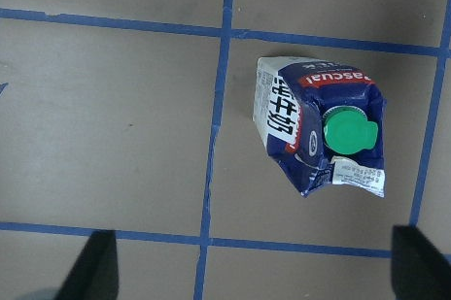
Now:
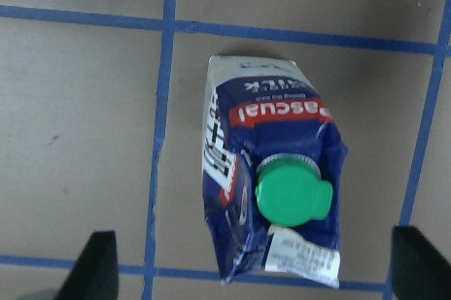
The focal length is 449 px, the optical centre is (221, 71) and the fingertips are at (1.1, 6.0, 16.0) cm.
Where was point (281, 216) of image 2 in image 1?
[341, 147]
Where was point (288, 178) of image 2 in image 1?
[346, 120]
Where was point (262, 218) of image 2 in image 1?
[328, 149]
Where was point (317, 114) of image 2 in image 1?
[363, 79]
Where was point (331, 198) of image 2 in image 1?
[377, 133]
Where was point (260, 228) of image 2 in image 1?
[326, 158]
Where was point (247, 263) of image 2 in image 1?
[318, 182]
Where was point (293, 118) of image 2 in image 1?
[346, 82]
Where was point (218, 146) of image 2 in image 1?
[282, 113]
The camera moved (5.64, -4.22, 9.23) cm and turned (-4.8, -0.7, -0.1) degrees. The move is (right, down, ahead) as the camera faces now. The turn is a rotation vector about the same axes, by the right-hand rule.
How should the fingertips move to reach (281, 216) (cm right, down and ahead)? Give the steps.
Same point in image 1: (341, 147)
Lens distortion: small
Corrected for the turn = (341, 147) rotated by (4.8, 0.7, 0.1) degrees = (345, 109)
Disparity in y = 109 - 216 = -107 px
Pixels from centre = 109 - 71 = 38 px
Depth = (focal length · move down - pixels from centre · move ahead) / disparity = (449 · (-4.22) - 38 · 9.23) / (-107) = (-1894.78 - 350.74) / (-107) = -2245.52 / (-107) = 21.0 cm
Right of the camera = (x - centre x) · depth / focal length = (281 - 221) · 21.0 / 449 = 2.8 cm
Down from the camera = (y - centre y) · depth / focal length = (216 - 71) · 21.0 / 449 = 6.8 cm
From the fingertips = (right, down, depth) - fingertips = (2.8, 6.8, 21.0) - (1.1, 6.0, 16.0) = (1.7, 0.8, 5.0) cm
Between the fingers? no
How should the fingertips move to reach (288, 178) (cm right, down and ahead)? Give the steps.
Same point in image 1: (346, 120)
Lens distortion: small
Corrected for the turn = (346, 120) rotated by (4.8, 0.7, 0.1) degrees = (351, 83)
Disparity in y = 83 - 178 = -95 px
Pixels from centre = 83 - 71 = 12 px
Depth = (focal length · move down - pixels from centre · move ahead) / disparity = (449 · (-4.22) - 12 · 9.23) / (-95) = (-1894.78 - 110.76) / (-95) = -2005.54 / (-95) = 21.1 cm
Right of the camera = (x - centre x) · depth / focal length = (288 - 221) · 21.1 / 449 = 3.1 cm
Down from the camera = (y - centre y) · depth / focal length = (178 - 71) · 21.1 / 449 = 5.0 cm
From the fingertips = (right, down, depth) - fingertips = (3.1, 5.0, 21.1) - (1.1, 6.0, 16.0) = (2.0, -1.0, 5.1) cm
Between the fingers? no
